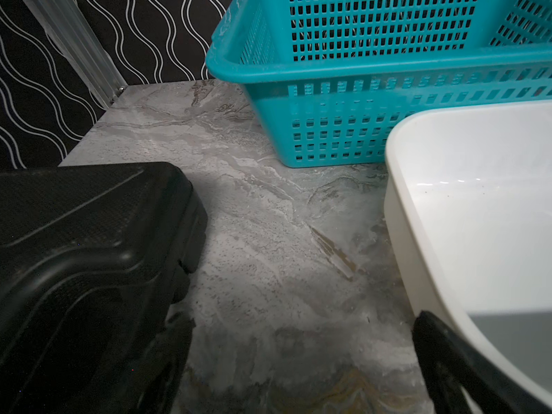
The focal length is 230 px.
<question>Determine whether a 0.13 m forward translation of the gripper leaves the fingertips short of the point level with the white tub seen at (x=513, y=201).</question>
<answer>no</answer>
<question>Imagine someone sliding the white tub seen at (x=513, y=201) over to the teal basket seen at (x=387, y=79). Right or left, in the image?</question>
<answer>left</answer>
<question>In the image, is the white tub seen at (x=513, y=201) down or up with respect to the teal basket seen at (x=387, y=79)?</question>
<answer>down</answer>
